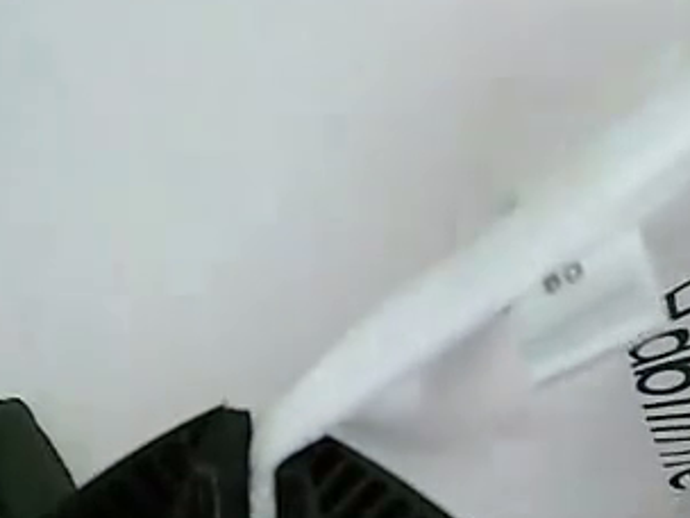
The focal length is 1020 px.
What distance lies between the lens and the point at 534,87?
38.7 cm

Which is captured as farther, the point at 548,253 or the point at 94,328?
the point at 94,328

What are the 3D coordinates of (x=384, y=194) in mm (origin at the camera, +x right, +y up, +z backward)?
(15, 25, -401)

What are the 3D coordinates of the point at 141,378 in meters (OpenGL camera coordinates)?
(-0.085, -0.050, -0.422)

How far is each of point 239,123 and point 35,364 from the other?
0.139 metres

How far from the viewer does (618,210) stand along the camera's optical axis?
14.2 cm

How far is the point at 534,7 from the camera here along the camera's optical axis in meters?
0.397

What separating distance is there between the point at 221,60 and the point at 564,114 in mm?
157

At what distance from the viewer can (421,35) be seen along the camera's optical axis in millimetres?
415

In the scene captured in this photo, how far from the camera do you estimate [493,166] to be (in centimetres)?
38.6

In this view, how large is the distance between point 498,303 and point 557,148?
24.5 cm

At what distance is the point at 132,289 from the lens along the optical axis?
0.438 meters

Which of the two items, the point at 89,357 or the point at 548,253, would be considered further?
the point at 89,357

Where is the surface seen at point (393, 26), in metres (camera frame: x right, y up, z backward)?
(0.020, 0.094, -0.422)

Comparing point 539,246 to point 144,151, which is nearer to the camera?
point 539,246

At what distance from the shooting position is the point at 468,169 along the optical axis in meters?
0.390

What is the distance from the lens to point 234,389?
0.402m

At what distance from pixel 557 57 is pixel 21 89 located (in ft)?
0.861

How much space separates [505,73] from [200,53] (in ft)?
0.468

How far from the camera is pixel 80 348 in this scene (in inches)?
17.31

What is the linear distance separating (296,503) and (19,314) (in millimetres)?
368
